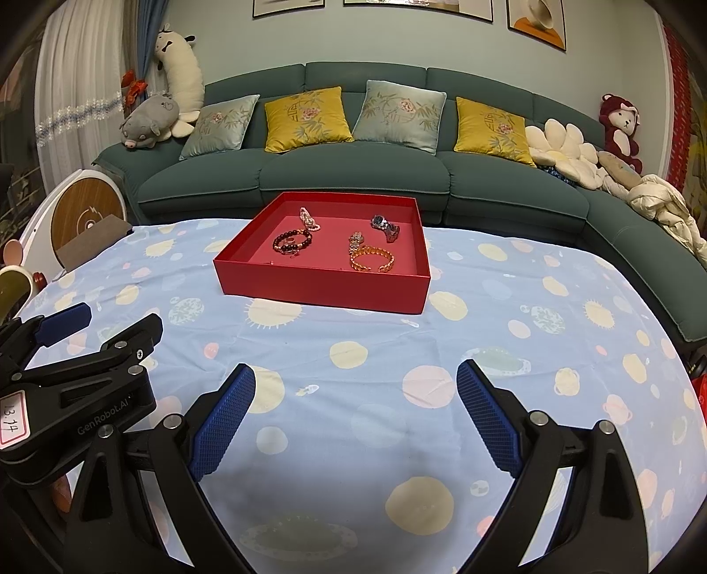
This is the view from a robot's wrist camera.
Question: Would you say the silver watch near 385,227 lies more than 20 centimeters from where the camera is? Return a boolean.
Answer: true

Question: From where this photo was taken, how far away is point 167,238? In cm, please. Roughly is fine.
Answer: 44 centimeters

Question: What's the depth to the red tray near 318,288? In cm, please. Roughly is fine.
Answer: 29 centimeters

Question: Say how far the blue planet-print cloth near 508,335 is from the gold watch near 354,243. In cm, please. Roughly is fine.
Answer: 25 centimeters

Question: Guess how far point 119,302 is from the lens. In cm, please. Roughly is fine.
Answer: 30 centimeters

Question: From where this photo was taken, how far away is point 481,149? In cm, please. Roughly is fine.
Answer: 108 centimeters

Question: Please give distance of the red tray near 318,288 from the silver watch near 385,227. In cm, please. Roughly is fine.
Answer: 21 centimeters

